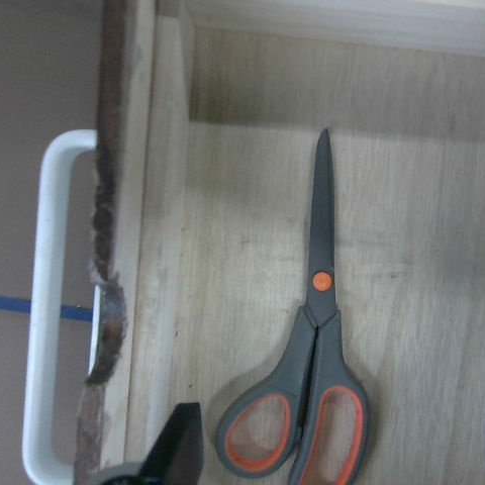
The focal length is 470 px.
how much up/down does the arm need to go, in the gripper's own frame, to face the white loop handle seen at 42,465 straight on
(in cm) Leave out the unit. Use signs: + is up. Answer: -4.9
Along the gripper's pointing direction, how far is the fingertip plane from the scissors seen at 314,399? (in cm) Leave out the unit. Answer: 8.1
Should you shift left or right to be lined up with the white loop handle seen at 42,465? Answer: left
How far should the hand move laterally to line up with the scissors seen at 314,399? (in cm) Leave out the unit. Positive means right. Answer: -0.7
